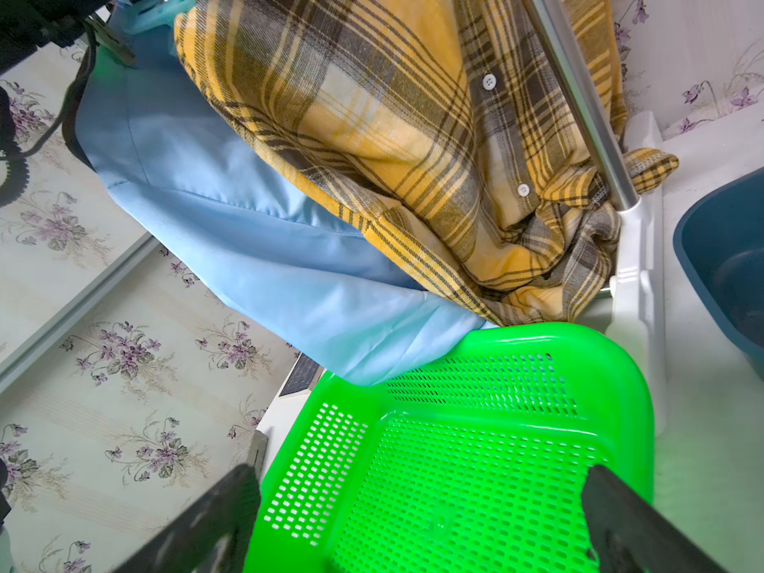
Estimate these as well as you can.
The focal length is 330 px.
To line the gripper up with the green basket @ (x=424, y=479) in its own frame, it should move 0.7cm to the right and 22.0cm down.
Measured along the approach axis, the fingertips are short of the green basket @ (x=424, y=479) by 16.1cm.
